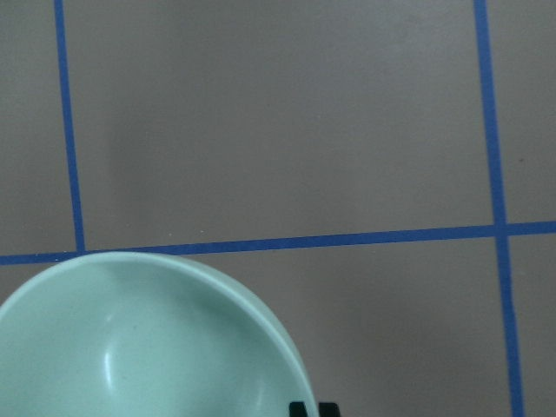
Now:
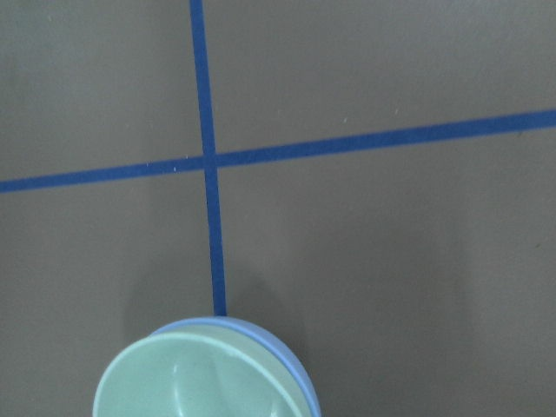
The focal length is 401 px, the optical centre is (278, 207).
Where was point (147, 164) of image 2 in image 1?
[36, 254]
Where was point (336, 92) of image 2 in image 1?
[165, 213]
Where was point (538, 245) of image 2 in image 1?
[285, 320]
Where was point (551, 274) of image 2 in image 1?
[292, 339]
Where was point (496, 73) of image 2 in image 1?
[261, 209]
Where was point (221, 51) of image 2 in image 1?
[88, 177]
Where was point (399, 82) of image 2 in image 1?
[203, 210]
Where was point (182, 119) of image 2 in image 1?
[61, 223]
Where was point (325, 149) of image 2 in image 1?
[158, 251]
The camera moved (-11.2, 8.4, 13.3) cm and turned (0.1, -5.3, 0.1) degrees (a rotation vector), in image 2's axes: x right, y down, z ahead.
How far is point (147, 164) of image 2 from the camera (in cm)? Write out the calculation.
Match in image 1: (36, 254)
Lens distortion: small
Without the rotation = (36, 254) rotated by (-0.1, 5.3, -0.1) degrees = (84, 253)
Parallax in y = 253 - 164 = 89 px
Pixels from centre = 253 - 207 = 46 px
Depth = (focal length * move down - pixels from centre * move ahead) / parallax = (401 * 8.4 - 46 * 13.3) / 89 = (3368.4 - 611.8) / 89 = 2756.6 / 89 = 31.0 cm
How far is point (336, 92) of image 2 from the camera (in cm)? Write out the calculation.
Match in image 1: (165, 213)
Lens distortion: small
Without the rotation = (165, 213) rotated by (-0.1, 5.3, -0.1) degrees = (204, 214)
Parallax in x = 204 - 336 = -132 px
Pixels from centre = 204 - 278 = -74 px
Depth = (focal length * move right - pixels from centre * move ahead) / parallax = (401 * (-11.2) - (-74) * 13.3) / (-132) = (-4491.2 - (-984.2)) / (-132) = -3507 / (-132) = 26.6 cm
